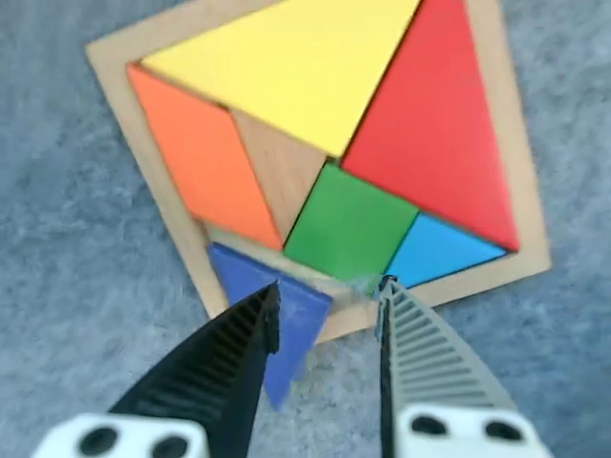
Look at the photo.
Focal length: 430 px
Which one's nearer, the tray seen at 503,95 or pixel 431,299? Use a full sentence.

Between the tray seen at 503,95 and pixel 431,299, the one that comes first in depth is the tray seen at 503,95.

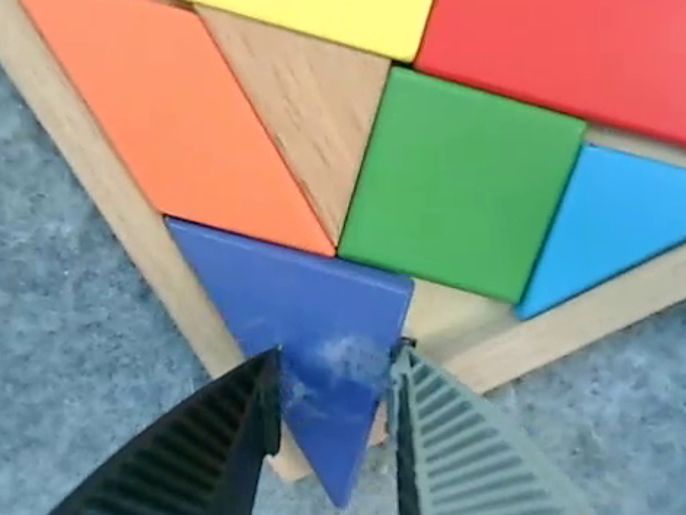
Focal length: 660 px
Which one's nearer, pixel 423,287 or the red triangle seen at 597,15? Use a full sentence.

Between pixel 423,287 and the red triangle seen at 597,15, the one that comes first in depth is the red triangle seen at 597,15.

